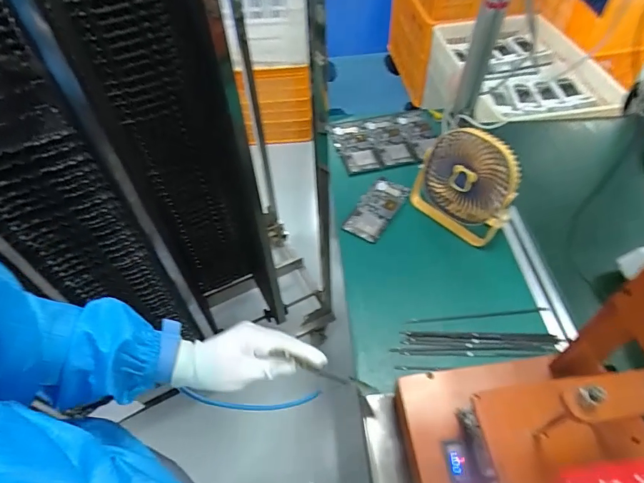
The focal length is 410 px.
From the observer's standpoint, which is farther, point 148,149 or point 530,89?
point 530,89

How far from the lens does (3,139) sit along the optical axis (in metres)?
0.551

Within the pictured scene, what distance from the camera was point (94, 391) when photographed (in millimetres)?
410

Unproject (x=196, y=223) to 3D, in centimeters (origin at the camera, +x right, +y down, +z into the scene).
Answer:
(-32.0, -4.5, 104.6)

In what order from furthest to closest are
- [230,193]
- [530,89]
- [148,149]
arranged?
[530,89] → [230,193] → [148,149]

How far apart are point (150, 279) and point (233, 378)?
17.49 inches

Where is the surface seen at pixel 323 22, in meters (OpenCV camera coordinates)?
(0.005, -0.653, 1.223)

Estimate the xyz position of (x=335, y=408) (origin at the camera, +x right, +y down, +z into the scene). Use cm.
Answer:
(3.9, 46.7, 114.8)

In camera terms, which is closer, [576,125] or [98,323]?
[98,323]

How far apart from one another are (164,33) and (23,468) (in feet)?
2.295

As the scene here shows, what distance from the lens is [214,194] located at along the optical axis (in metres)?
1.013

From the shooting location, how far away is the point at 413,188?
767 mm

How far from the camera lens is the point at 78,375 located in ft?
1.335

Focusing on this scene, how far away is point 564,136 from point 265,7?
3.856 ft

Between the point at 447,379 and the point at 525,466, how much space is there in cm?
12.0

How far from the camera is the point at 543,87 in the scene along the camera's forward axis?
60.28 inches

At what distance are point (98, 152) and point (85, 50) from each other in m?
0.227

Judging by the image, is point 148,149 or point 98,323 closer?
point 98,323

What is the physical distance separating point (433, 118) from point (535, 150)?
0.466m

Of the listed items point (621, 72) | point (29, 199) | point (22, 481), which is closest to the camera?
point (22, 481)

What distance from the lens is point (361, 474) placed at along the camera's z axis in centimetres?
108.0

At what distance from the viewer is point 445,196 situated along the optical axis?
0.741 m

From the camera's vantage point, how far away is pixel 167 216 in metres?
0.969
